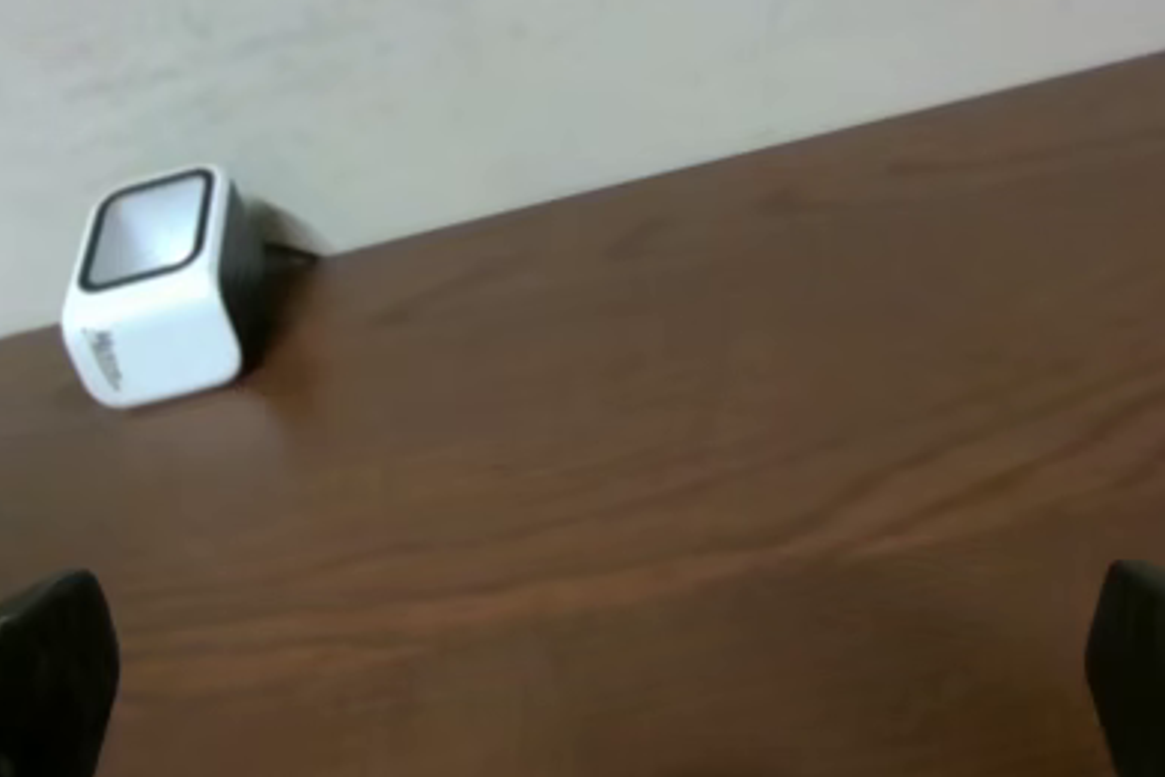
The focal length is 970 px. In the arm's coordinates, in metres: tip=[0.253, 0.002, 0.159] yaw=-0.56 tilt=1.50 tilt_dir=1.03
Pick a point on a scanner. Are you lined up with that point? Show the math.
Scanner: at (159, 287)
Spot straight below the gripper: below the picture
Error right in the picture ~ -0.249 m
Error up in the picture ~ 0.362 m
Picture right, in the arm's axes = (cos(yaw), sin(yaw)) = (cos(-0.56), sin(-0.56)) = (0.847, -0.531)
Picture up, in the arm's axes = (-sin(yaw), cos(yaw)) = (0.531, 0.847)
Move = error right * picture right + error up * picture up = -0.249 * (0.847, -0.531) + 0.362 * (0.531, 0.847) = (-0.019, 0.439) m
Target = tip + move = (0.253, 0.002) + (-0.019, 0.439) = (0.234, 0.441) m
Distance to move = sqrt((-0.019)**2 + 0.439**2) = 0.439 m
Lined up (within 0.02 m)? 0.439 >= 0.02, so no
